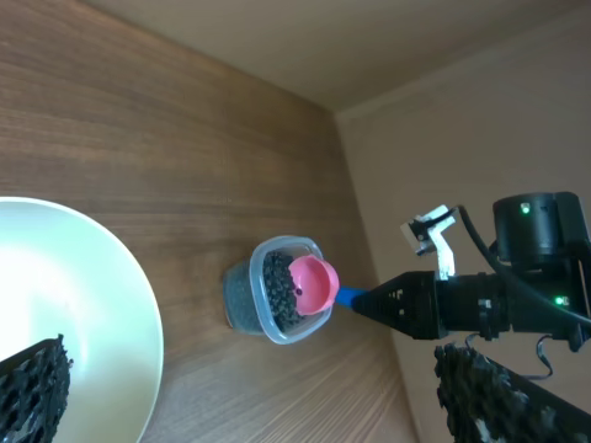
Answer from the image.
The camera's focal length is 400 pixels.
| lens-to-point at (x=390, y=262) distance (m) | 0.879 |
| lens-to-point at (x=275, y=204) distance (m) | 0.628 |
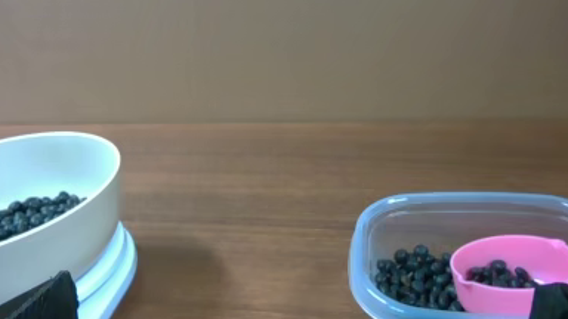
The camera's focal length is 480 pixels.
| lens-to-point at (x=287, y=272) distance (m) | 0.385 |
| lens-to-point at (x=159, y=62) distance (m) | 0.639 |
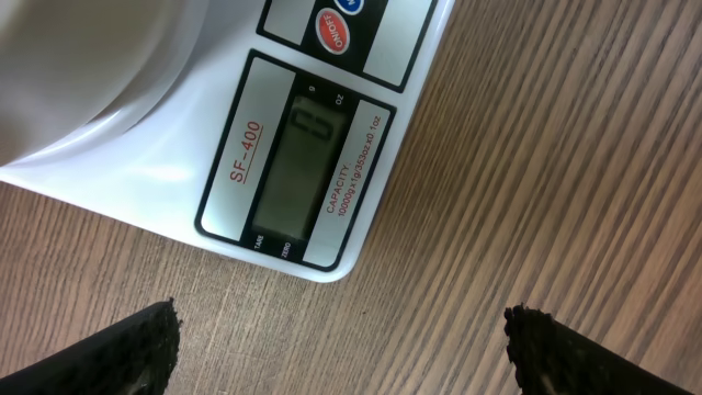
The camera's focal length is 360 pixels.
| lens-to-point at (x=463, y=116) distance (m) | 0.149 |
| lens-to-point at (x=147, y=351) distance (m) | 0.082 |
